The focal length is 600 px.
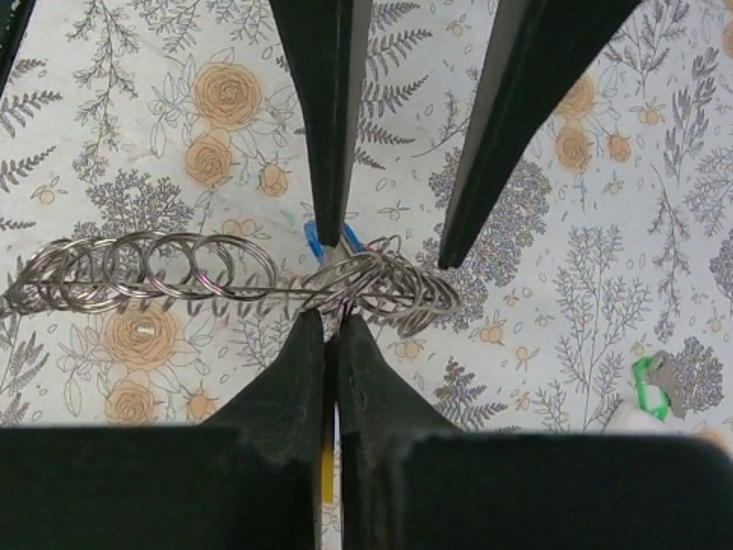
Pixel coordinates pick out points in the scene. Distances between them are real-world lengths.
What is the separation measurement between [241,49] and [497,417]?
0.28 meters

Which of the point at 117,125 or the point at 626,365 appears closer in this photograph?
the point at 117,125

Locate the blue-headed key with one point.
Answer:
(309, 237)

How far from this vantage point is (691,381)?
45.1 cm

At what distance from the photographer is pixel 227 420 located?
0.08 metres

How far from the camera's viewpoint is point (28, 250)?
310mm

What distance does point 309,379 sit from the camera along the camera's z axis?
9.9 cm

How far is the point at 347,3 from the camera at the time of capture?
9.9cm

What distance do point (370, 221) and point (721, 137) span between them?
29.2cm

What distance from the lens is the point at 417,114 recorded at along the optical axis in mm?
380

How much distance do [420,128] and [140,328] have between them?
211 millimetres

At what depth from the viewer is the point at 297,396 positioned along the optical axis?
0.09 metres

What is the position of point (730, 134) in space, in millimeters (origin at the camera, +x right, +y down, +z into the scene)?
(279, -108, 462)

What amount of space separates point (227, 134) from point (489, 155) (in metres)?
0.26

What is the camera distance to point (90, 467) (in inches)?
1.28

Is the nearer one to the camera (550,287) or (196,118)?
(196,118)

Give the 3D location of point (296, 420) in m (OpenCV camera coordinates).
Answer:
(-0.010, 0.020, 0.081)
